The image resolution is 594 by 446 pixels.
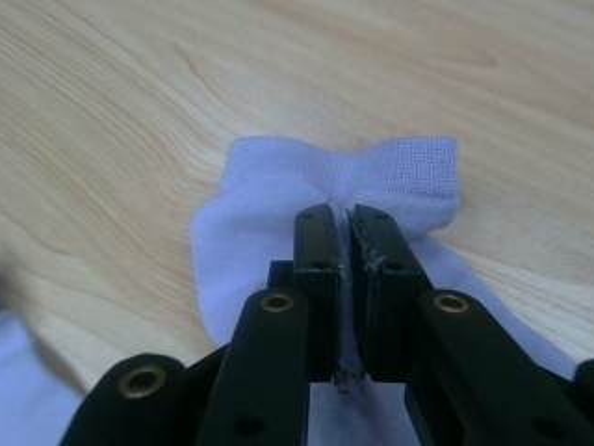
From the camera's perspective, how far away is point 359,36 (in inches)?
6.85

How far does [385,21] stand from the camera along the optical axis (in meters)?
0.176

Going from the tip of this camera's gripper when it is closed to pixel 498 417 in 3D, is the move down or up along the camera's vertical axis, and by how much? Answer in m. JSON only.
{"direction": "down", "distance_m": 0.017}

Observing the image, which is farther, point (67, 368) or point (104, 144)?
point (104, 144)

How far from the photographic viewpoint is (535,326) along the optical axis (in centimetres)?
12.4

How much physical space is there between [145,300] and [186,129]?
0.069 meters

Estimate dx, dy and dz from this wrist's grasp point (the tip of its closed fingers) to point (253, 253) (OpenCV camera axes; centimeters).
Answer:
(-2.2, 0.2, 0.1)

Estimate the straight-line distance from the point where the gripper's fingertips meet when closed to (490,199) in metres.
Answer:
0.066

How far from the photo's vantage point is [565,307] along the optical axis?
125 millimetres

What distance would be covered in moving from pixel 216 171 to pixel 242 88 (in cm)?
4.0

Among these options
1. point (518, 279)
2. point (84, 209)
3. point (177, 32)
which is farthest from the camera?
point (177, 32)

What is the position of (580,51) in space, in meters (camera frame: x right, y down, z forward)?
(0.115, -0.070, 0.161)

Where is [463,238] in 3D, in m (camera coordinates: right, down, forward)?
(0.056, 0.005, 0.136)

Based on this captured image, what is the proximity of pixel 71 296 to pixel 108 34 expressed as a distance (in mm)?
123

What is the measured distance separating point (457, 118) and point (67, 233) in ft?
0.502

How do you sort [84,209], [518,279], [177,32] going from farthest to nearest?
[177,32]
[84,209]
[518,279]

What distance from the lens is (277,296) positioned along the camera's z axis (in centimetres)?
7.4

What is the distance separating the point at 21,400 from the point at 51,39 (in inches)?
6.24

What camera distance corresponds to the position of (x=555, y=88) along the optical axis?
6.12 inches

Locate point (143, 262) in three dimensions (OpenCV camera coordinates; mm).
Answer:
(-54, 14, 142)

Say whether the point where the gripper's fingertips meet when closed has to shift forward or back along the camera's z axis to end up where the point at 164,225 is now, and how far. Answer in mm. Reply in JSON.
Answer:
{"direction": "forward", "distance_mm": 35}

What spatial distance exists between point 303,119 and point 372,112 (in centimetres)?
2.7

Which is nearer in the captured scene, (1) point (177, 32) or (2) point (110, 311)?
(2) point (110, 311)

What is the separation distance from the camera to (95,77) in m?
0.178

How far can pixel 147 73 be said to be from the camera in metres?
0.176

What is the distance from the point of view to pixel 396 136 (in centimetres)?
15.3

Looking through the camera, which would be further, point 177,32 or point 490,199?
point 177,32
